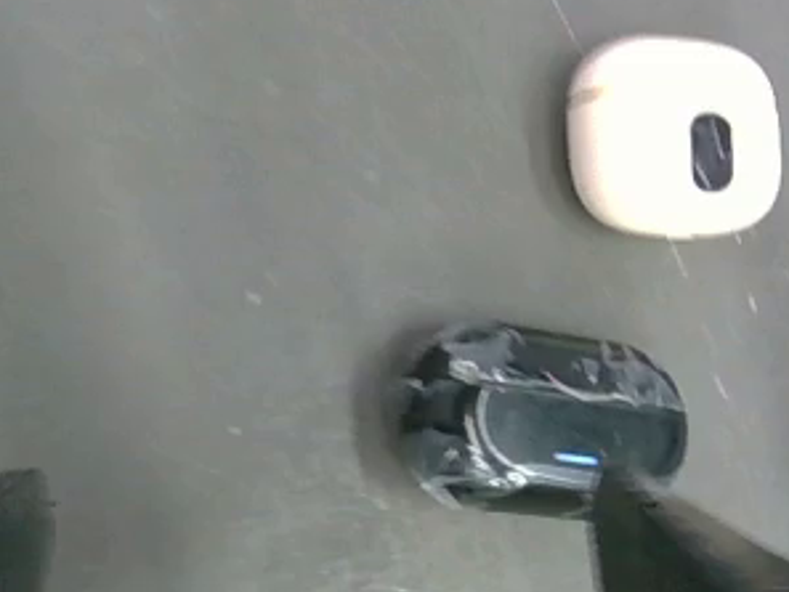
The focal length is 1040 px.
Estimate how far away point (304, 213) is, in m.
0.222
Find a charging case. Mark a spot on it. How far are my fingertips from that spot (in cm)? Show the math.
Where the fingertips would meet: at (315, 496), depth ≈ 14.9 cm
Charging case: at (670, 115), depth ≈ 22.9 cm
Ahead = object depth - fingertip depth = 22.9 - 14.9 = 8.0 cm
Right of the fingertips ≈ 7.9 cm
Down from the fingertips ≈ -7.4 cm
Distance = √(ahead² + right² + down²) = √(8.0² + 7.9² + (-7.4)²) = 13.5 cm
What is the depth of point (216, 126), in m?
0.217
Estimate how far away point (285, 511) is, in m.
0.216
